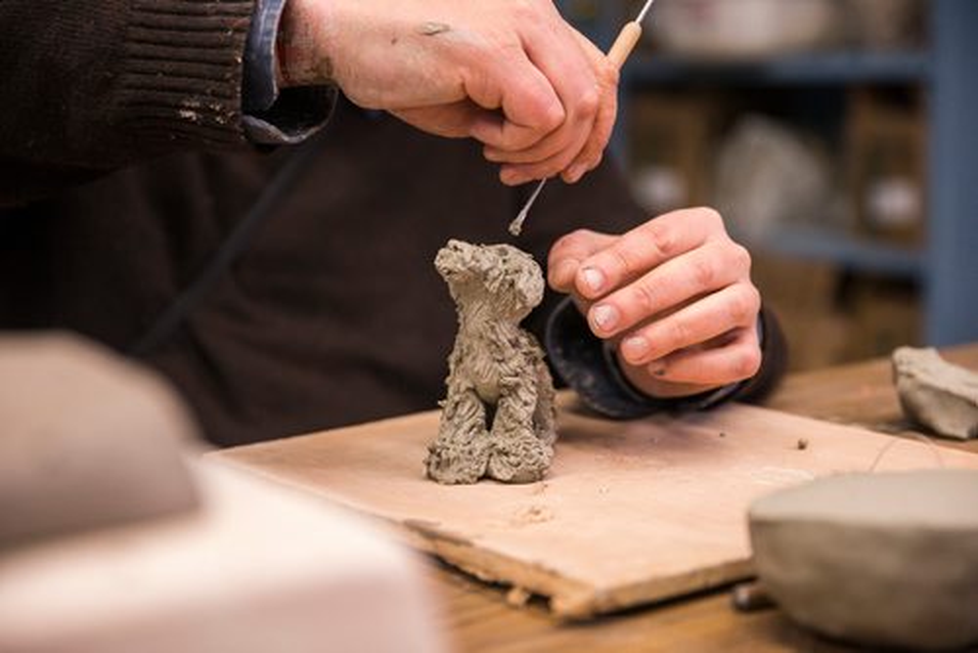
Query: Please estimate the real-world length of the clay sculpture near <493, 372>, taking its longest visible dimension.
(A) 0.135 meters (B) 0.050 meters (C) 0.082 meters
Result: A
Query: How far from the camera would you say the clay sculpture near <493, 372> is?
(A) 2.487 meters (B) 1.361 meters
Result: B
